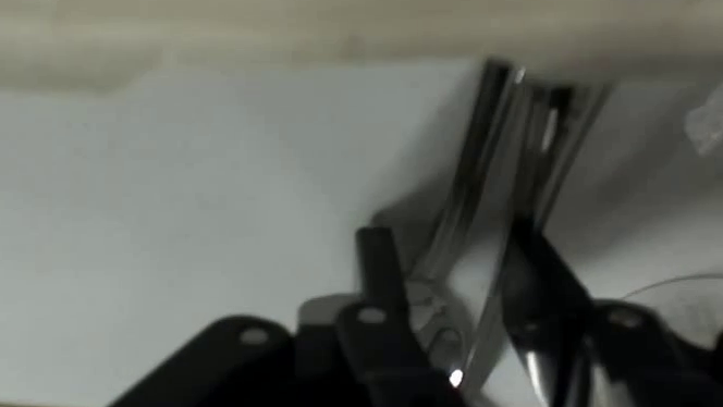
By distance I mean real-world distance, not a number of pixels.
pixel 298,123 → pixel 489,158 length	39 mm
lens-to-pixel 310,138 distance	156 mm
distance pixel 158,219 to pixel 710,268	128 mm
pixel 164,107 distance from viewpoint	147 mm
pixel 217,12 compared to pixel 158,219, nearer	Pixel 217,12
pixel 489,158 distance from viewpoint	162 mm
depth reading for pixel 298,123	153 mm
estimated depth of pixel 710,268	195 mm
